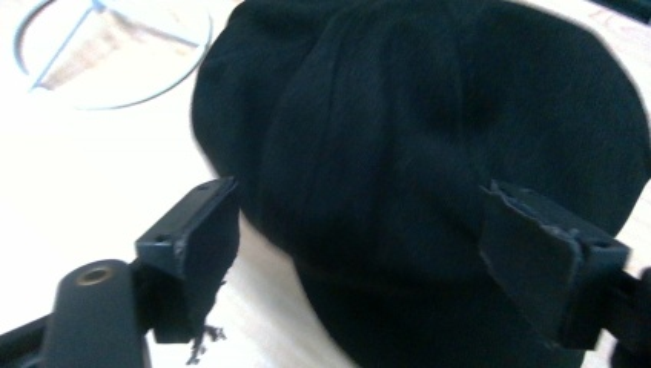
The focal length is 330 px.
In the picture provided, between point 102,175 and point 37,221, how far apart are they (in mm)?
47

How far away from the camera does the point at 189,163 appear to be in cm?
23.5

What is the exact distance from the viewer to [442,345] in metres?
0.160

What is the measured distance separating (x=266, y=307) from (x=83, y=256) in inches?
4.72

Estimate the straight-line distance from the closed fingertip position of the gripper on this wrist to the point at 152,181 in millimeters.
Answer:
173

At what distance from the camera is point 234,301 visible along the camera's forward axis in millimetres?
198

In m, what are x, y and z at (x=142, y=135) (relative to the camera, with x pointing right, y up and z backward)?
(-0.134, 0.035, -0.243)

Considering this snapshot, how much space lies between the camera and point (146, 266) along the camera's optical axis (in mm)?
65

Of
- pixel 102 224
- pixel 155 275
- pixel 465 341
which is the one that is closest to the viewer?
pixel 155 275

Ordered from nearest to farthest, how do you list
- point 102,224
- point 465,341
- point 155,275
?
point 155,275, point 465,341, point 102,224

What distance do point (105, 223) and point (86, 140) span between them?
68 millimetres

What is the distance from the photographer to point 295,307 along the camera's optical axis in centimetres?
20.0

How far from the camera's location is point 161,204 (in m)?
0.223

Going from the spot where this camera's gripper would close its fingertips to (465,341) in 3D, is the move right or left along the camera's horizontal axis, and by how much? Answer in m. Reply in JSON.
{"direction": "right", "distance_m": 0.058}

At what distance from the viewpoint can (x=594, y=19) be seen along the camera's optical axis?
0.993 feet

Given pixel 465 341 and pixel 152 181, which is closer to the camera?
pixel 465 341

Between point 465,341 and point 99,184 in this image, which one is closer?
point 465,341

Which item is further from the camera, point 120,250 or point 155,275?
point 120,250

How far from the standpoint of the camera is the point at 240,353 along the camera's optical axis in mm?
188

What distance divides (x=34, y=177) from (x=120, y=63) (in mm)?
107

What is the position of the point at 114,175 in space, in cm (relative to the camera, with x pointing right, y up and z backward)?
(-14.6, 0.6, -23.0)

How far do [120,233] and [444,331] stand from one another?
0.201 metres

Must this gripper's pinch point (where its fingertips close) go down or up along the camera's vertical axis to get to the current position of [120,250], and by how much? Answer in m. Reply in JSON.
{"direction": "down", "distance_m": 0.036}

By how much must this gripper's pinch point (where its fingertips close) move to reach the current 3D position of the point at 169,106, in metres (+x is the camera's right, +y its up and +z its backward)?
(-0.127, 0.065, -0.141)

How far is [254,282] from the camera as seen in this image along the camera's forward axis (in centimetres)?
20.3

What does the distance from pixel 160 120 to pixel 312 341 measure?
0.189m

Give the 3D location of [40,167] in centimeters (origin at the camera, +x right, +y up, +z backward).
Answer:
(-19.7, 1.1, -23.0)
